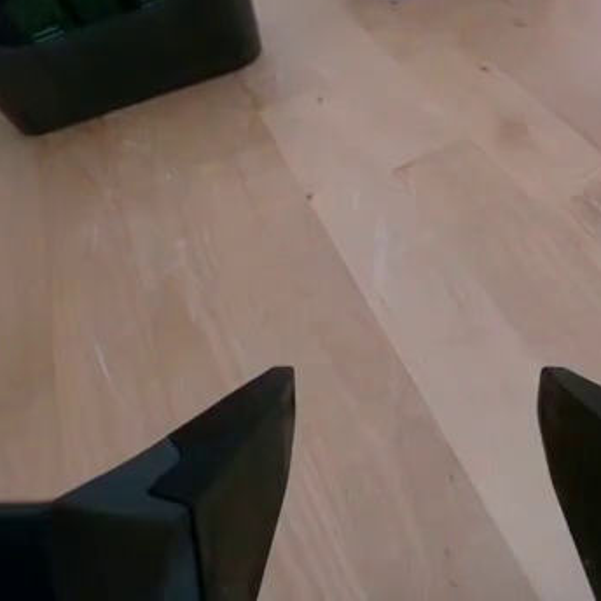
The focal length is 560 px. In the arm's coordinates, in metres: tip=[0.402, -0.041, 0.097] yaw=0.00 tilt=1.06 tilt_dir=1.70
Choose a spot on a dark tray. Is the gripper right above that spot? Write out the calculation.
Dark tray: pixel (100, 42)
Going straight down, the gripper lands at: (462, 534)
Offset right in the image ≈ -0.185 m
Offset up in the image ≈ 0.278 m
Image right, in the arm's axes = (cos(yaw), sin(yaw)) = (cos(0.00), sin(0.00)) = (1.000, 0.000)
Image up, in the arm's axes = (-sin(yaw), cos(yaw)) = (0.000, 1.000)
Move = offset right × image right + offset up × image up = -0.185 × (1.000, 0.000) + 0.278 × (0.000, 1.000) = (-0.185, 0.278) m
Target = tip + move = (0.402, -0.041) + (-0.185, 0.278) = (0.217, 0.237) m
Distance to move = √((-0.185)² + 0.278²) = 0.334 m
Lined up (within 0.02 m)? 0.334 ≥ 0.02, so no
